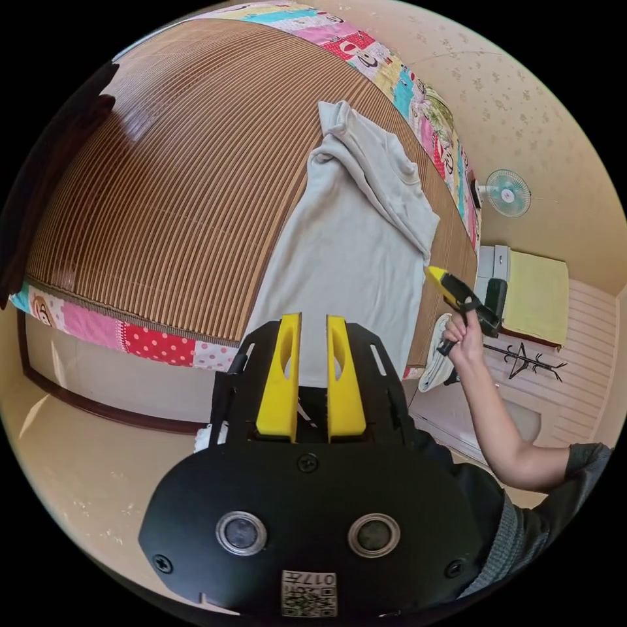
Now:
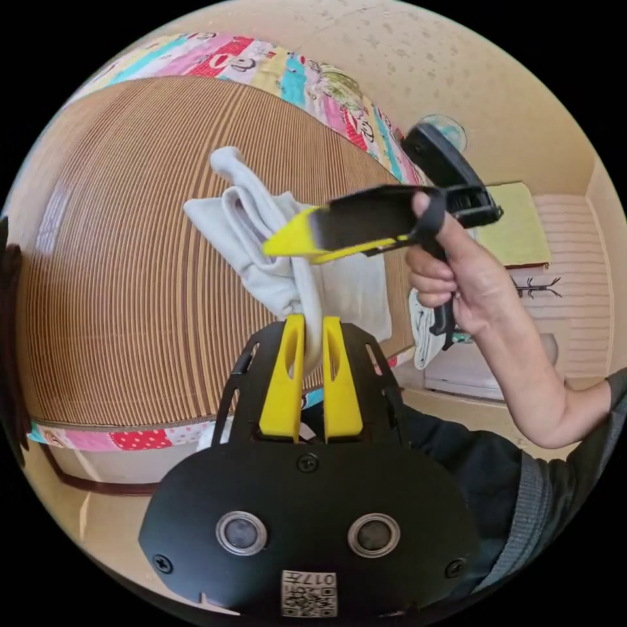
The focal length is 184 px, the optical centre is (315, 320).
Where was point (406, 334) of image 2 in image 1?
[423, 352]
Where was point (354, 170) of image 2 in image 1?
[431, 192]
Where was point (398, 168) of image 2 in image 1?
[463, 206]
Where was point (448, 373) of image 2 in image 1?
[432, 414]
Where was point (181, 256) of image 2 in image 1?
[288, 196]
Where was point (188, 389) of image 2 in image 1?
[243, 312]
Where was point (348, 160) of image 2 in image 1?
[429, 182]
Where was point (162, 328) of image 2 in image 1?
[247, 247]
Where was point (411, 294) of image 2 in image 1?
[439, 319]
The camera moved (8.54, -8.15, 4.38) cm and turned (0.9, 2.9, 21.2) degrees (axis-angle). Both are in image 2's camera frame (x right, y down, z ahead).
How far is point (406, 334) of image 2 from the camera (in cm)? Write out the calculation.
In image 1: (423, 352)
Lens distortion: too large to triangulate
Depth by eye ≈ 74.4 cm
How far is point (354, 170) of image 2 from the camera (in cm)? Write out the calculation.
In image 1: (431, 192)
Lens distortion: too large to triangulate
Depth by eye ≈ 54.6 cm
